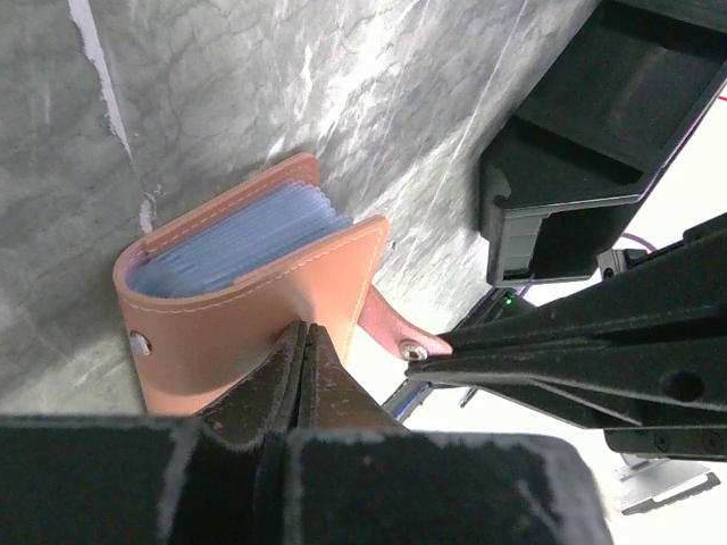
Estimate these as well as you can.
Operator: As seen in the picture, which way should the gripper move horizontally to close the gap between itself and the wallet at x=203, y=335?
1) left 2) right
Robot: 1
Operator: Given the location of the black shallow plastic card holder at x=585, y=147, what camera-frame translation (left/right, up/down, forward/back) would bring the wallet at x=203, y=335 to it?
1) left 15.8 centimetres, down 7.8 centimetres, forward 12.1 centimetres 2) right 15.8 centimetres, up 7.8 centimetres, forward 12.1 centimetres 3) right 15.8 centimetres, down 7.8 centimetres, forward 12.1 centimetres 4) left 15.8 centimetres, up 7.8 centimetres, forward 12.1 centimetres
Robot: 2
